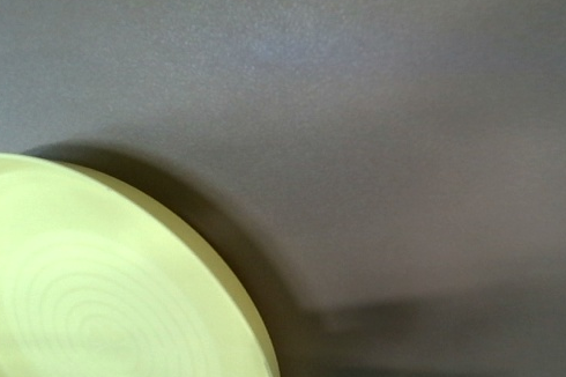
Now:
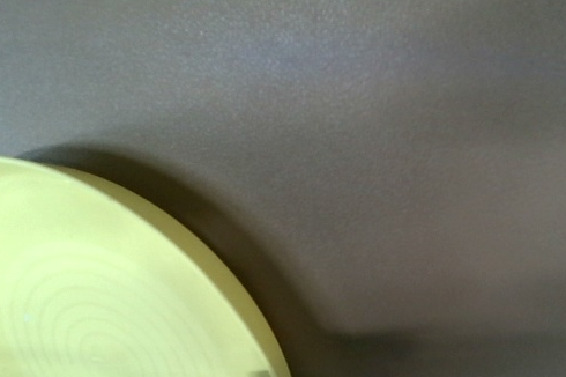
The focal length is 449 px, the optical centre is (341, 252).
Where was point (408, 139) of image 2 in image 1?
[367, 132]
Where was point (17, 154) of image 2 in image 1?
[20, 151]
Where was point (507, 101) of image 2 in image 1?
[448, 98]
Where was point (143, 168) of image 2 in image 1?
[136, 162]
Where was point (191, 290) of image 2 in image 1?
[181, 272]
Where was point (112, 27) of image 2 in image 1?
[106, 37]
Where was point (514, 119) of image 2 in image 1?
[454, 113]
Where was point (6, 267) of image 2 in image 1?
[9, 258]
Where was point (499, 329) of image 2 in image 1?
[452, 296]
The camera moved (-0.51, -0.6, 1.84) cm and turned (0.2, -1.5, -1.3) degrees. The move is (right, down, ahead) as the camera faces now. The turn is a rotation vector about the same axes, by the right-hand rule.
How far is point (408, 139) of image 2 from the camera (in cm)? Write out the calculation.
Match in image 1: (367, 132)
Lens distortion: small
With the camera's turn undone = (367, 132) rotated by (-0.2, 1.5, 1.3) degrees = (381, 134)
Shift in x = 381 - 408 = -27 px
Pixels from centre = 381 - 341 = 40 px
Depth = (focal length * move right - pixels from centre * move ahead) / shift = (449 * (-0.51) - 40 * 1.84) / (-27) = (-228.99 - 73.6) / (-27) = -302.59 / (-27) = 11.2 cm
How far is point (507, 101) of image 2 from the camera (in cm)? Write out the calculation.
Match in image 1: (448, 98)
Lens distortion: small
With the camera's turn undone = (448, 98) rotated by (-0.2, 1.5, 1.3) degrees = (464, 101)
Shift in x = 464 - 507 = -43 px
Pixels from centre = 464 - 341 = 123 px
Depth = (focal length * move right - pixels from centre * move ahead) / shift = (449 * (-0.51) - 123 * 1.84) / (-43) = (-228.99 - 226.32) / (-43) = -455.31 / (-43) = 10.6 cm
